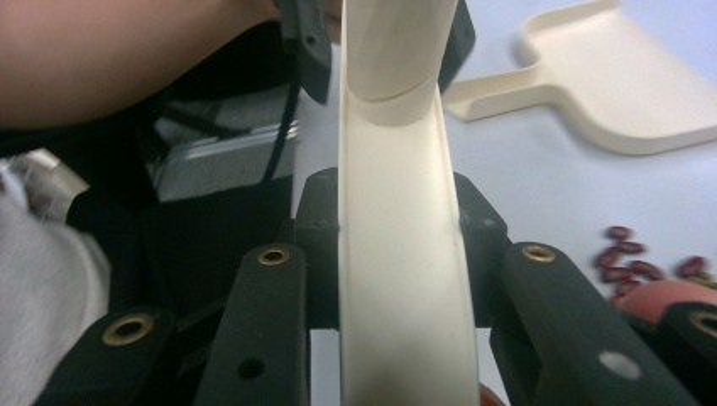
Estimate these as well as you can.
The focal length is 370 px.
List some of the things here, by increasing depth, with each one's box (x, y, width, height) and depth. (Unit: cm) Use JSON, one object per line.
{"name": "dark red bean", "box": [676, 255, 31, 22], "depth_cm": 19.1}
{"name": "dark red bean", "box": [616, 279, 25, 19], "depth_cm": 19.3}
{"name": "dark red bean", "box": [627, 261, 38, 20], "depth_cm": 19.5}
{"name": "dark red bean", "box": [602, 267, 32, 16], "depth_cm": 19.8}
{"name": "dark red bean", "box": [594, 247, 27, 22], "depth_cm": 20.3}
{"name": "dark red bean", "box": [614, 240, 32, 14], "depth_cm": 20.5}
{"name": "dark red bean", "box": [605, 227, 27, 13], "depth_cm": 21.1}
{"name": "cream plastic dustpan", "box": [443, 0, 274, 154], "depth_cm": 27.4}

